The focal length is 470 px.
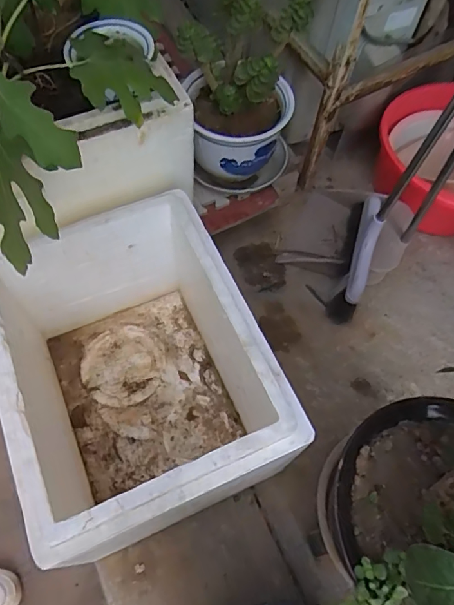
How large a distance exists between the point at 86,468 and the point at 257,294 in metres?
0.507

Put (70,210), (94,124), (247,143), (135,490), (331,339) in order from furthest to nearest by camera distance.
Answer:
(331,339), (247,143), (70,210), (94,124), (135,490)

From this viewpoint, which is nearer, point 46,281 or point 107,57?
point 107,57

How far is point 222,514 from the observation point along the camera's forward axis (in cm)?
88.3

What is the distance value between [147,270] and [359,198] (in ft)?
1.737

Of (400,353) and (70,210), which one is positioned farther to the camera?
(400,353)

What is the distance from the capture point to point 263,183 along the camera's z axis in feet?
3.420

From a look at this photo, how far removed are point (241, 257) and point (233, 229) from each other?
75 mm

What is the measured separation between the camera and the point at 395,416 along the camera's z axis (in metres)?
0.685

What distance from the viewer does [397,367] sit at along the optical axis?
1022 mm

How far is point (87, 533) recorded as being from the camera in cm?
57.6

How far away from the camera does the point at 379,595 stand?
0.563 metres

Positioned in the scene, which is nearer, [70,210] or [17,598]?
[70,210]

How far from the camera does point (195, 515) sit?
0.882 meters

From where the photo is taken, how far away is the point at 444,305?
43.06 inches

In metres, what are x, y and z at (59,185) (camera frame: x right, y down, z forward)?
(-0.268, -0.187, 0.742)

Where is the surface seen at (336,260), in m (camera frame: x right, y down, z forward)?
(0.244, -0.094, 1.069)

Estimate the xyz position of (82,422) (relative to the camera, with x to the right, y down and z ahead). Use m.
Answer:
(-0.279, 0.231, 0.907)

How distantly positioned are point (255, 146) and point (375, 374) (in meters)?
0.527

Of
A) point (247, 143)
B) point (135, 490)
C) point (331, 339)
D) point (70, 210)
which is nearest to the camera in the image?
point (135, 490)

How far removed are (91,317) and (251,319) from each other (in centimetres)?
41.7

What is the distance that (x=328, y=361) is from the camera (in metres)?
1.017

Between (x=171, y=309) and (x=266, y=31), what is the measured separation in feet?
1.827
